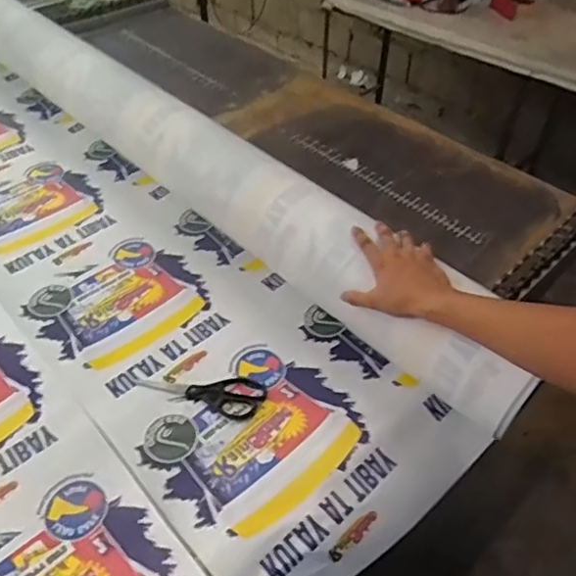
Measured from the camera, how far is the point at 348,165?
50.77 inches

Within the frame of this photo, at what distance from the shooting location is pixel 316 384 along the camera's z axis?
84.8 centimetres

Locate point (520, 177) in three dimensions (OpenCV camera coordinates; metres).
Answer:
(0.492, -0.233, 1.177)

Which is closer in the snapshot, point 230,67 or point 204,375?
point 204,375

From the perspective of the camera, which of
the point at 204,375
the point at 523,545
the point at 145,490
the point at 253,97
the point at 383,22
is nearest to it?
the point at 145,490

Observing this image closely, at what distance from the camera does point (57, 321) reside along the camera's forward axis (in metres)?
0.926

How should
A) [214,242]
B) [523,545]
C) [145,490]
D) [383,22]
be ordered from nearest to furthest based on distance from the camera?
[145,490]
[214,242]
[523,545]
[383,22]

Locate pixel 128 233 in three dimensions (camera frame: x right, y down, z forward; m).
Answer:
(-0.314, -0.108, 1.093)

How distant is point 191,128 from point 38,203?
387mm

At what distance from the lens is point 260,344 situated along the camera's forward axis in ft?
2.962

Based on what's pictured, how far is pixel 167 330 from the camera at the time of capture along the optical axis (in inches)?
36.34

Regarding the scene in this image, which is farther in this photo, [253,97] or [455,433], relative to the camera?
[253,97]

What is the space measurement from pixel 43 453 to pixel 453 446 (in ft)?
1.851

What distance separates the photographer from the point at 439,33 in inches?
79.65

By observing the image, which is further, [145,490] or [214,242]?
[214,242]

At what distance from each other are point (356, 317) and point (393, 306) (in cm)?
8.8

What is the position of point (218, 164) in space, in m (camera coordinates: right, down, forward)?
(-0.121, -0.217, 0.967)

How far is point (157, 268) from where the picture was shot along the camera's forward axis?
1.030 meters

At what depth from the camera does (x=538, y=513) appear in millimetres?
1436

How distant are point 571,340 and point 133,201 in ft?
2.967

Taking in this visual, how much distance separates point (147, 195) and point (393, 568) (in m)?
1.049

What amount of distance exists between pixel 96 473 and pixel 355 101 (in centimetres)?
115.3

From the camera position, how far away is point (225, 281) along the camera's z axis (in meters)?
1.001
